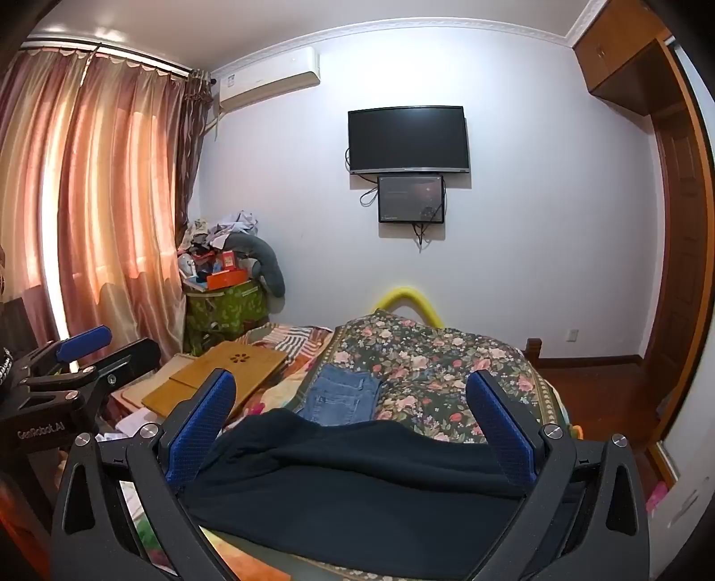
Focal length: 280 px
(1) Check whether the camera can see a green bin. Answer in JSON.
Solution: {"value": true}
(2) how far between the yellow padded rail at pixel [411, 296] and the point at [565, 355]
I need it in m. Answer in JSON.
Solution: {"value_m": 1.31}
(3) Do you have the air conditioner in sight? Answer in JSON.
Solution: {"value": true}
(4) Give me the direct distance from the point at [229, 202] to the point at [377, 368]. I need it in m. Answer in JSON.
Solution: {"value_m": 1.80}
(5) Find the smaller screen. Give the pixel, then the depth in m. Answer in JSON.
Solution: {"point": [411, 199], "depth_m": 1.54}
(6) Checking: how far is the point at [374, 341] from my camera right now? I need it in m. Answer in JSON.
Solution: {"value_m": 0.95}
